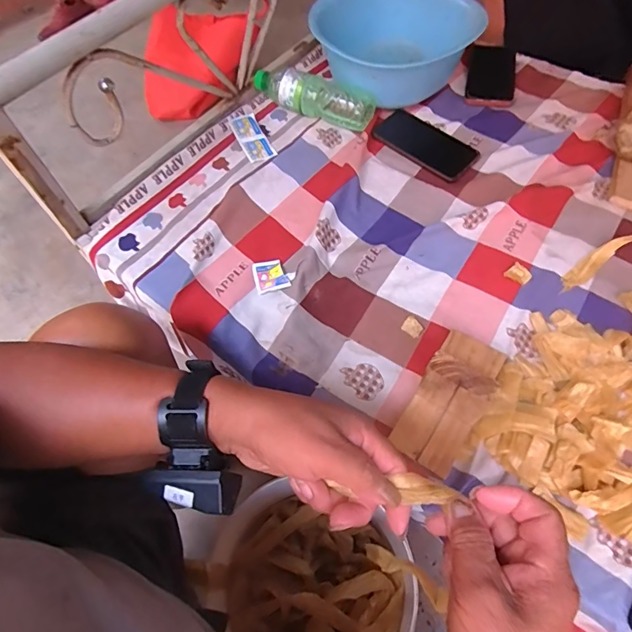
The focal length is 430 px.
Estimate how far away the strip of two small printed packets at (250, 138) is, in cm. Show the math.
Edges: (238, 116), (265, 160)
True span across the line of sight ≈ 8.9 cm
Span in the image = √((265 − 238)² + (160 − 116)²) = 52 px
Depth = focal length × true span / span in the image = 430 × 8.9 / 52 = 73.6 cm
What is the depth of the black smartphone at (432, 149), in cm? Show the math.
Edges: (382, 120), (467, 168)
True span across the line of sight ≈ 16.2 cm
Span in the image = √((467 − 382)² + (168 − 120)²) = 98 px
Depth = focal length × true span / span in the image = 430 × 16.2 / 98 = 71.1 cm
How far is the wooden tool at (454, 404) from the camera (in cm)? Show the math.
Edges: (484, 343), (418, 463)
True span across the line of sight ≈ 14.3 cm
Span in the image = √((484 − 418)² + (463 − 343)²) = 137 px
Depth = focal length × true span / span in the image = 430 × 14.3 / 137 = 44.9 cm
